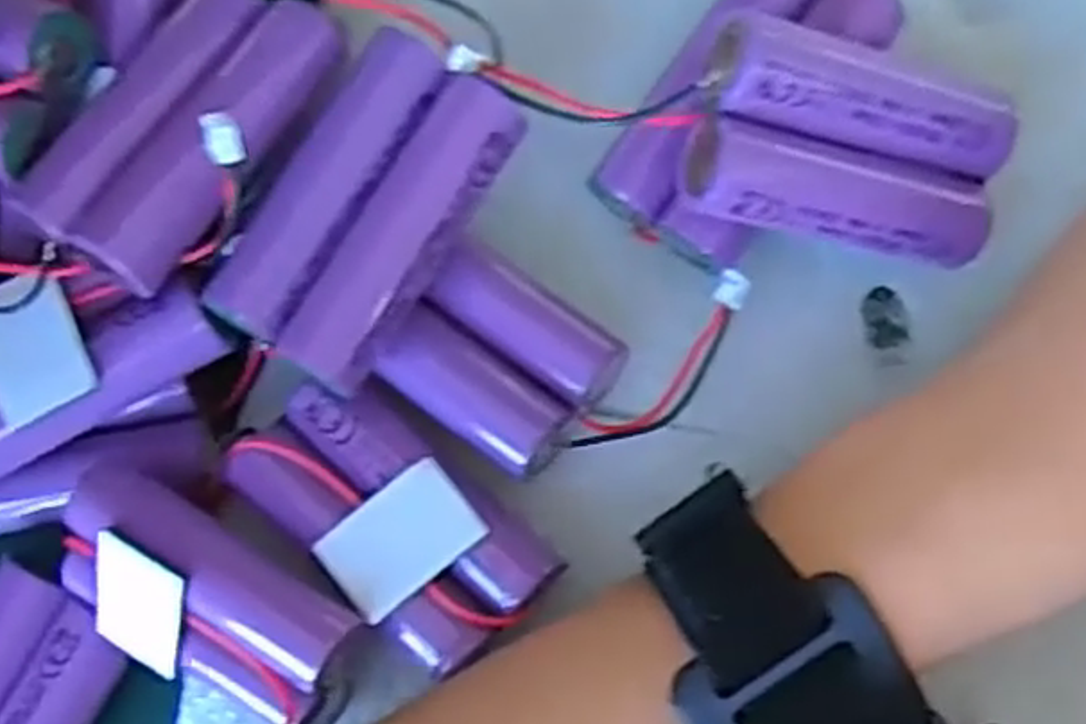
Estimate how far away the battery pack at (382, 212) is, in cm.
23.9
